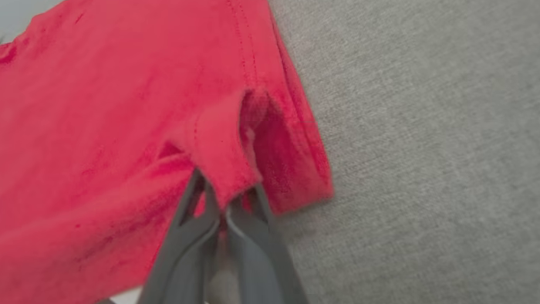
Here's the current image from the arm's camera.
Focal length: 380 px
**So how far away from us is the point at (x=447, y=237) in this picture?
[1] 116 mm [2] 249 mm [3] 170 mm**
1

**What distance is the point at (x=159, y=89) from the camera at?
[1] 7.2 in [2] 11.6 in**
1

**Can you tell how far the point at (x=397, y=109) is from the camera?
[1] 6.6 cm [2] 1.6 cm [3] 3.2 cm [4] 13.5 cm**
4

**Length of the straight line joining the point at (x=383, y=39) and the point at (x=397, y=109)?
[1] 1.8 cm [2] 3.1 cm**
2

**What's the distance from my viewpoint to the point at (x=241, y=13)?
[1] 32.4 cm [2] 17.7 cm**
2

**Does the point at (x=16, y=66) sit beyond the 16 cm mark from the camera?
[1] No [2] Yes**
2

